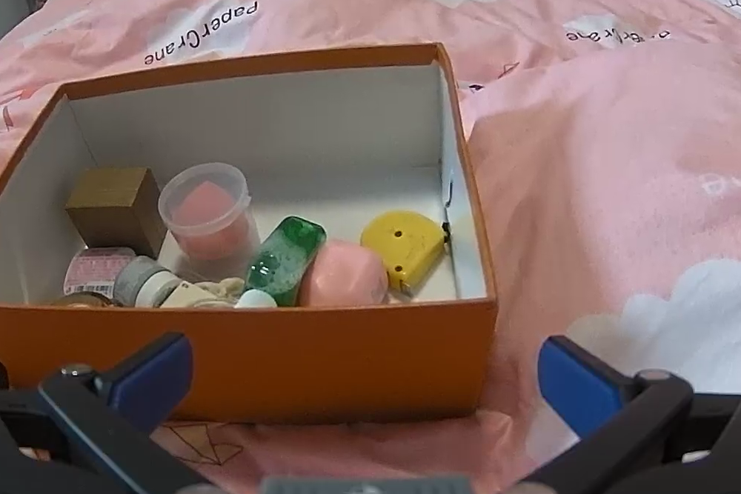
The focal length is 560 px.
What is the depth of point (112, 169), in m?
0.392
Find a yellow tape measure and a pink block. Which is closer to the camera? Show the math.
Yellow tape measure: pixel (401, 245), depth ≈ 37.2 cm
Pink block: pixel (342, 275), depth ≈ 32.7 cm
Depths: 32.7 < 37.2
Closer to the camera: pink block
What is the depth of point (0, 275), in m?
0.304
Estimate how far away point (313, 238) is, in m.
0.347
